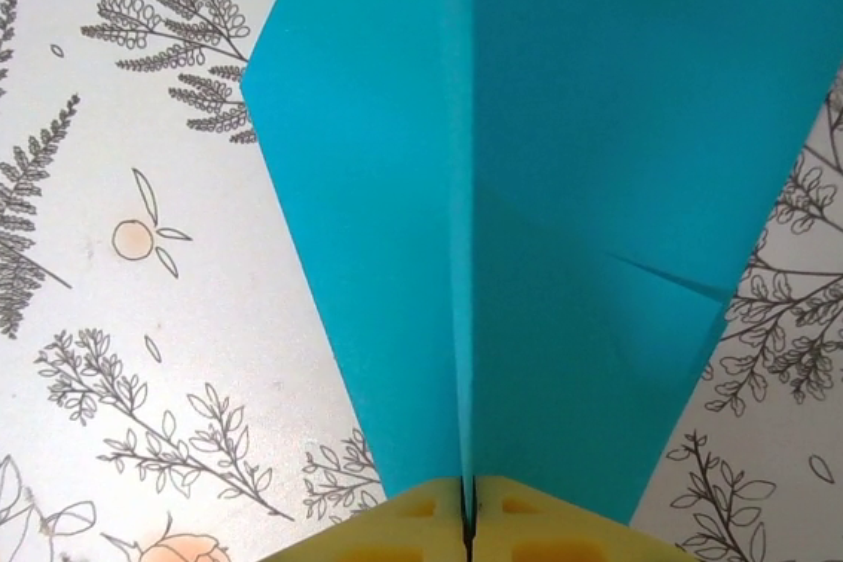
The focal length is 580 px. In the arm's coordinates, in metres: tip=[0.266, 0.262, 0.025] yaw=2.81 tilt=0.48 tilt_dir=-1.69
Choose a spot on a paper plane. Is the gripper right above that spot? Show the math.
Paper plane: at (576, 152)
Going straight down, the gripper lands at: (474, 483)
Error right in the image ≈ 0.019 m
Error up in the image ≈ 0.058 m
Image right, in the arm's axes = (cos(yaw), sin(yaw)) = (cos(2.81), sin(2.81)) = (-0.946, 0.326)
Image up, in the arm's axes = (-sin(yaw), cos(yaw)) = (-0.326, -0.946)
Move = error right × image right + error up × image up = 0.019 × (-0.946, 0.326) + 0.058 × (-0.326, -0.946) = (-0.037, -0.049) m
Target = tip + move = (0.266, 0.262) + (-0.037, -0.049) = (0.229, 0.213) m
Length of the move = √((-0.037)² + (-0.049)²) = 0.061 m
Lined up (within 0.02 m)? 0.061 ≥ 0.02, so no
